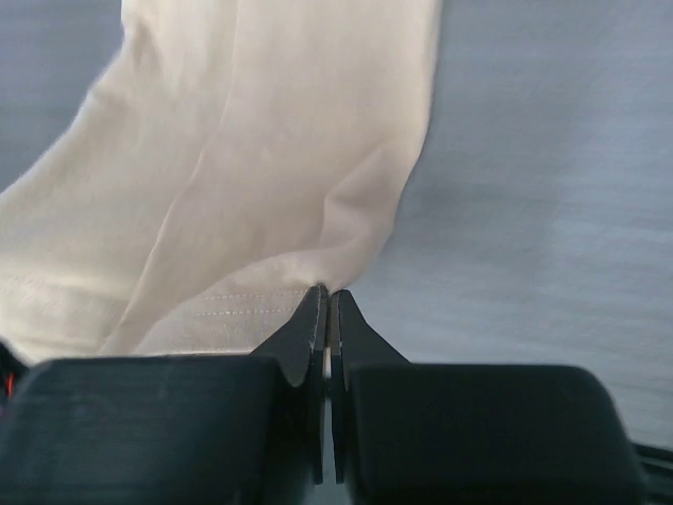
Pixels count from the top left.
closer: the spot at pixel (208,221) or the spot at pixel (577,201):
the spot at pixel (577,201)
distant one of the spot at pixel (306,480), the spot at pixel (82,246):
the spot at pixel (82,246)
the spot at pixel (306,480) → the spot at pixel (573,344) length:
20.4 centimeters
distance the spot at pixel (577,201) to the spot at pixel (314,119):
14.6 centimeters
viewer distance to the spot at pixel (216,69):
25.0 centimeters
